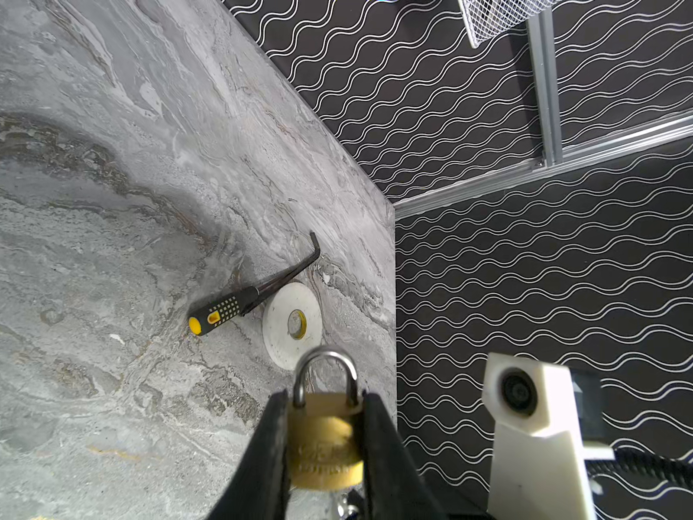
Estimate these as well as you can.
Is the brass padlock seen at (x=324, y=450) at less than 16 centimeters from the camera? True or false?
True.
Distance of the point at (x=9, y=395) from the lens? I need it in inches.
7.8 inches.
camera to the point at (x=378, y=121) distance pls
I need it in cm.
65.7 centimeters.
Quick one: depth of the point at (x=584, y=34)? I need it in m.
0.481 meters.
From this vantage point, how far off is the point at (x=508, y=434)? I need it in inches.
6.4 inches.
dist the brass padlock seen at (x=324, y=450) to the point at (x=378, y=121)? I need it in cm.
68.0 centimeters.
